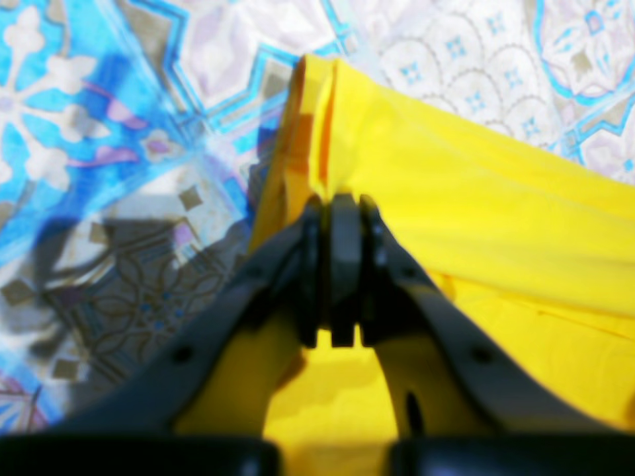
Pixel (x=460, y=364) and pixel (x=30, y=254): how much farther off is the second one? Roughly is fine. 0.07 m.
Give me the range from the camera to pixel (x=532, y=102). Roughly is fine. 0.18 m.
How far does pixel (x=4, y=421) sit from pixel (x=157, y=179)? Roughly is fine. 0.11 m.
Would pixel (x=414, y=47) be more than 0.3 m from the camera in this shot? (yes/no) No.
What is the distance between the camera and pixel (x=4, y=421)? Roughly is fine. 0.14 m.
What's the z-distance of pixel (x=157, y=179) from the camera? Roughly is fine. 0.14 m.
